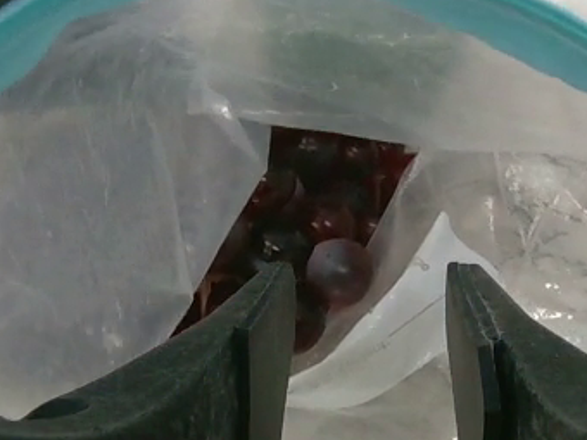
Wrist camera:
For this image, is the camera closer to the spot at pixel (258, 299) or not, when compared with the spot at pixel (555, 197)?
yep

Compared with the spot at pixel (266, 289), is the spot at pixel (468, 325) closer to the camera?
yep

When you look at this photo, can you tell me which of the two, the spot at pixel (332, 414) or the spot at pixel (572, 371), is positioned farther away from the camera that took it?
the spot at pixel (332, 414)

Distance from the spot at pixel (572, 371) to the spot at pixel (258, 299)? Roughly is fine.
about 2 inches

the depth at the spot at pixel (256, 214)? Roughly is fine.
about 10 inches

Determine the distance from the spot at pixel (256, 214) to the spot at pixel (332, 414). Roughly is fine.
about 3 inches

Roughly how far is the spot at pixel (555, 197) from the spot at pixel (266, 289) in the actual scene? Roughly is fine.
about 6 inches

